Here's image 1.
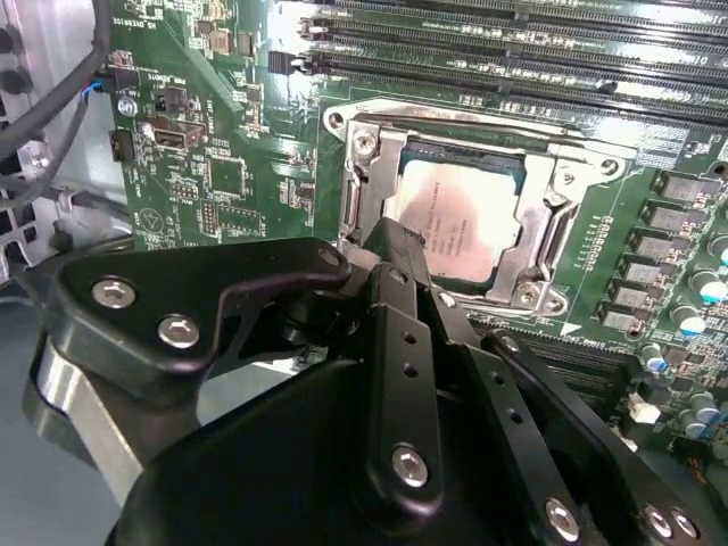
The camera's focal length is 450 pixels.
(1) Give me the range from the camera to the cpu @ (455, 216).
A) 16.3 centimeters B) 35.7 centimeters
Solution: A) 16.3 centimeters
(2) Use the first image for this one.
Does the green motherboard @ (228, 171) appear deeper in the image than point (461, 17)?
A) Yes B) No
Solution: A) Yes
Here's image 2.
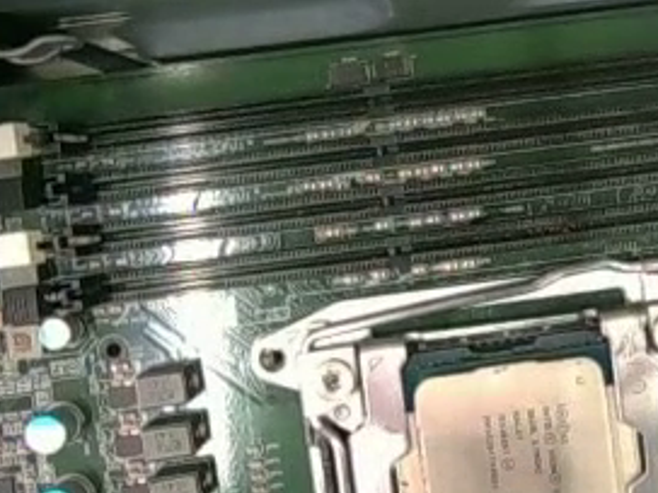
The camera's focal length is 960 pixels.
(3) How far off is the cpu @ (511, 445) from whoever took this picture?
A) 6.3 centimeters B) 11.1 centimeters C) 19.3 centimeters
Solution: C) 19.3 centimeters
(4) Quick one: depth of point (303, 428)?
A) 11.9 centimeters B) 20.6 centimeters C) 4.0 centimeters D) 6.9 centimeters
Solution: B) 20.6 centimeters
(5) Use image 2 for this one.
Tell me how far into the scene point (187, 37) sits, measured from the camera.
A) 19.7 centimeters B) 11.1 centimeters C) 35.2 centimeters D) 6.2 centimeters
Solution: A) 19.7 centimeters
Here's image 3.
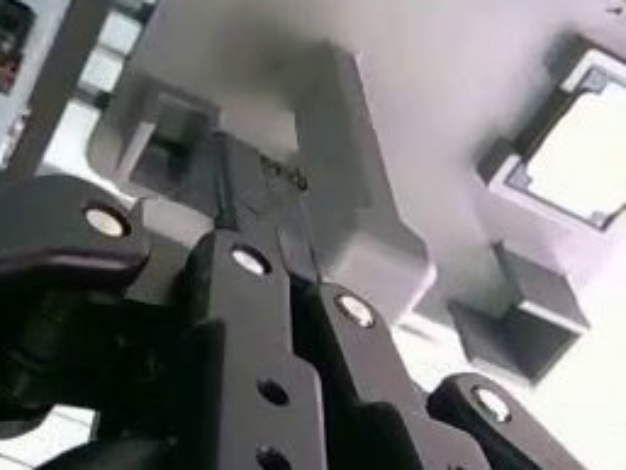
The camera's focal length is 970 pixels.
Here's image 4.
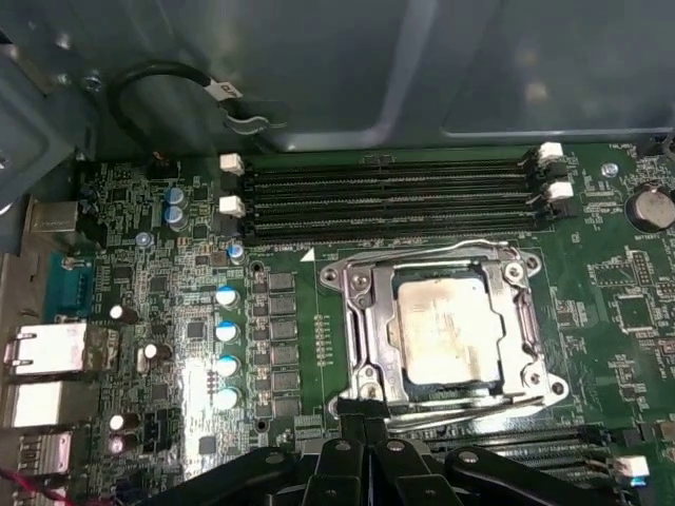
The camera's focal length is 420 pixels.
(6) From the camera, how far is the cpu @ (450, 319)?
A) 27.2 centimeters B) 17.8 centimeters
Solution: B) 17.8 centimeters
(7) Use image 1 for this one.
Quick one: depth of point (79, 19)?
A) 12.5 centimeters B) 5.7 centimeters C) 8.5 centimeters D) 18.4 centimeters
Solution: D) 18.4 centimeters
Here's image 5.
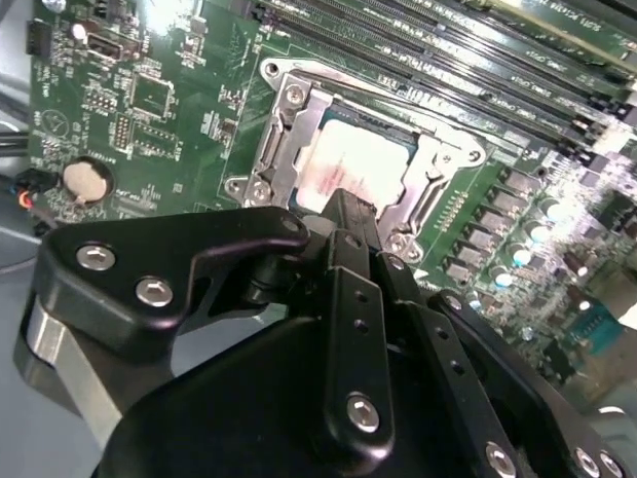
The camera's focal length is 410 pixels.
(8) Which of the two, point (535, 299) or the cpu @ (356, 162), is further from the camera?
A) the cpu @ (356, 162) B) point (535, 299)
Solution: B) point (535, 299)
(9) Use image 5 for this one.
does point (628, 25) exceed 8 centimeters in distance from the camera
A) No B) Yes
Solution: B) Yes
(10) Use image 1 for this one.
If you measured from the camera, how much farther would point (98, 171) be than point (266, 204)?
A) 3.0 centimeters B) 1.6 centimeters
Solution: A) 3.0 centimeters
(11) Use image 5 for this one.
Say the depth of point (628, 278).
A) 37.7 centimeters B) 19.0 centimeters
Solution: B) 19.0 centimeters
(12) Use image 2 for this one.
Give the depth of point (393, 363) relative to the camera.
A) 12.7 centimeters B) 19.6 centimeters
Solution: B) 19.6 centimeters
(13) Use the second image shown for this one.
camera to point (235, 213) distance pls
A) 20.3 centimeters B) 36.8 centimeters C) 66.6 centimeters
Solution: A) 20.3 centimeters
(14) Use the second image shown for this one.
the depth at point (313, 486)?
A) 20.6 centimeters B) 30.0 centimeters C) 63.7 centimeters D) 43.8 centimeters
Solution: A) 20.6 centimeters
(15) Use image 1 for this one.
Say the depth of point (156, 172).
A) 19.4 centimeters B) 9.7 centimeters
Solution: A) 19.4 centimeters
